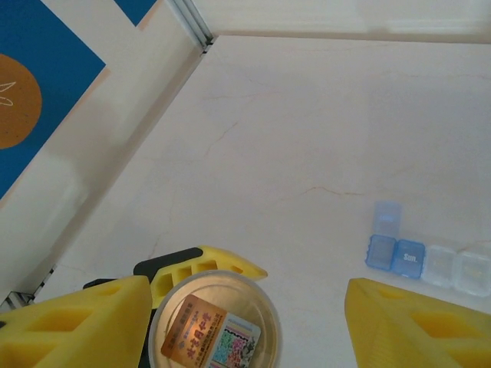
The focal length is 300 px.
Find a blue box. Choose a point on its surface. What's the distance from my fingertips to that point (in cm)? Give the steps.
Where the fingertips would meet: at (248, 291), depth ≈ 9.4 cm
Blue box: at (408, 260), depth ≈ 32.5 cm
Ahead = object depth - fingertip depth = 32.5 - 9.4 = 23.1 cm
Right of the fingertips ≈ 17.8 cm
Down from the fingertips ≈ 4.9 cm
Straight-line distance = √(ahead² + right² + down²) = √(23.1² + 17.8² + 4.9²) = 29.6 cm
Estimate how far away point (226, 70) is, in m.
0.652
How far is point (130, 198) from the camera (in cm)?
59.1
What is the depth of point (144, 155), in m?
0.635
